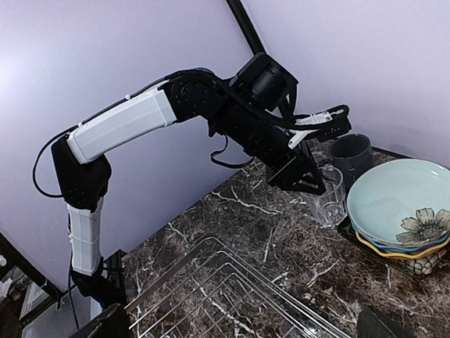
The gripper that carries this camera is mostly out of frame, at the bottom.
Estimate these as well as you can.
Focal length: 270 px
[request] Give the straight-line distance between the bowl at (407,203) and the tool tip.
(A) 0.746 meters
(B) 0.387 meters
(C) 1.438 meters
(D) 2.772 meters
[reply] (B) 0.387 meters
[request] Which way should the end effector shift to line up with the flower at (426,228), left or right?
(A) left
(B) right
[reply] (B) right
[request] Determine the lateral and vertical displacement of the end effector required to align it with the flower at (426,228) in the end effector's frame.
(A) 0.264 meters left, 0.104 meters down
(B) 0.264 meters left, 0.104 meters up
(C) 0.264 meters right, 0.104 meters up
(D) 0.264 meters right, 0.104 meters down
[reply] (D) 0.264 meters right, 0.104 meters down
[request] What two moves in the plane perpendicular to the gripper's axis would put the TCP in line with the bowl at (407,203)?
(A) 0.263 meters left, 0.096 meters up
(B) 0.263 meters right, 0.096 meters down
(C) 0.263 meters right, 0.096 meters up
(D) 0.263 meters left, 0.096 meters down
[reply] (B) 0.263 meters right, 0.096 meters down
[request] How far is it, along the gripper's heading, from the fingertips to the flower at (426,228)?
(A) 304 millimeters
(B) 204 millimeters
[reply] (B) 204 millimeters
